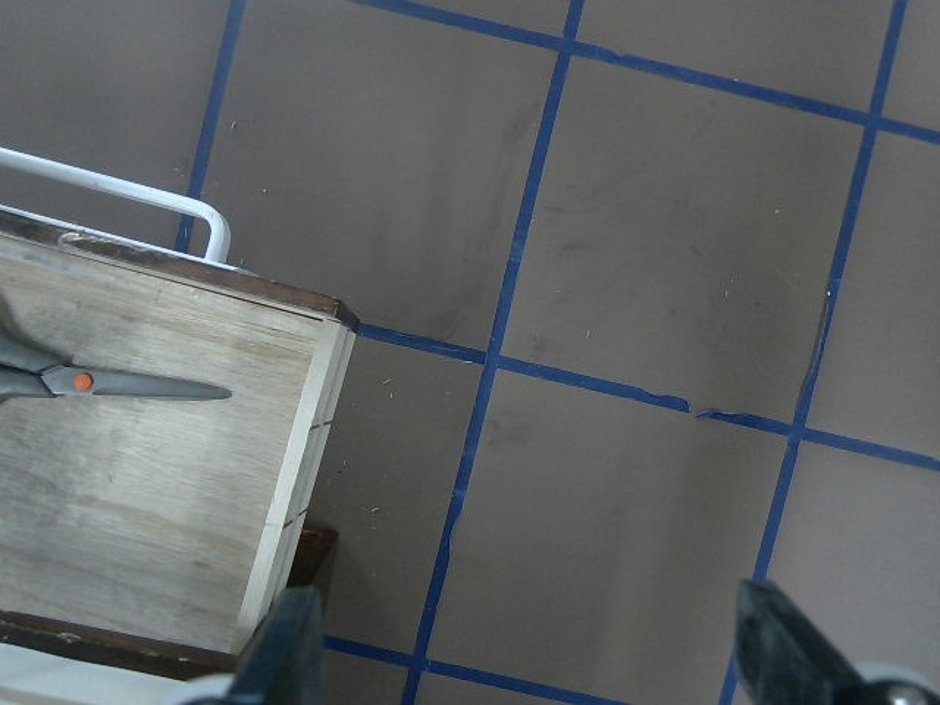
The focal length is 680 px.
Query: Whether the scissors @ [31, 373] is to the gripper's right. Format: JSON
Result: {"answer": false}
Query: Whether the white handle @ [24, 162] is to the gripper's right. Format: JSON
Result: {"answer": false}
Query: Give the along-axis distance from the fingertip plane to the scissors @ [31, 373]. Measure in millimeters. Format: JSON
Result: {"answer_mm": 225}
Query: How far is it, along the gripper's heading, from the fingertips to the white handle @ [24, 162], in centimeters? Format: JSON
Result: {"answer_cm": 22}
